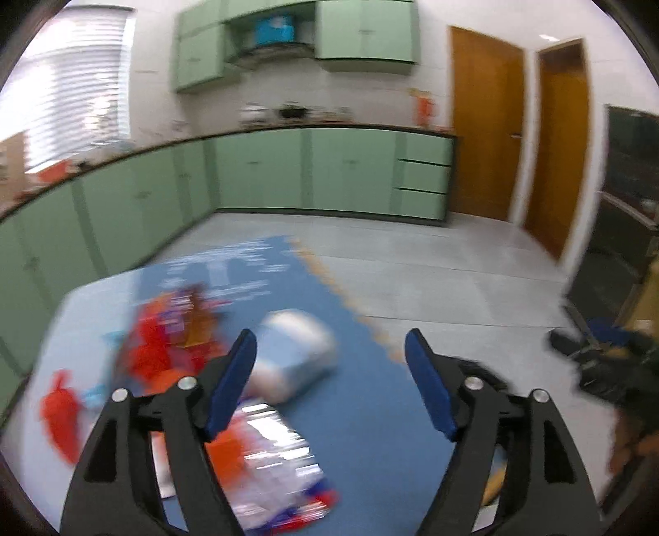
Quick one: depth of the spot at pixel (454, 311) in mm? Answer in JSON. Answer: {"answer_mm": 1091}
In this picture, how far from the camera is the spot at pixel (452, 318) in mm? Answer in JSON. Answer: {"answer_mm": 1046}
Work out how far the spot at pixel (472, 233) is from the camera's viewpoint. Use mm. Answer in JSON. Answer: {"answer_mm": 1899}
Would you say the spot at pixel (310, 78) or the spot at pixel (491, 313) is farther from the camera? Answer in JSON. Answer: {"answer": "spot at pixel (310, 78)"}
800 millimetres — is the spot at pixel (220, 257) closer than that to the camera? Answer in JSON. Answer: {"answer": true}
Say the depth of the spot at pixel (360, 302). Use mm. Answer in JSON. Answer: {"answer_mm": 1164}
What's the spatial distance between the spot at pixel (491, 313) and the spot at pixel (310, 78) in mm? Answer in JSON. Answer: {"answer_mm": 2487}
Please estimate how far the spot at pixel (454, 311) lies from the spot at pixel (452, 318). Use mm. Answer in JSON. Answer: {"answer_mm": 61}
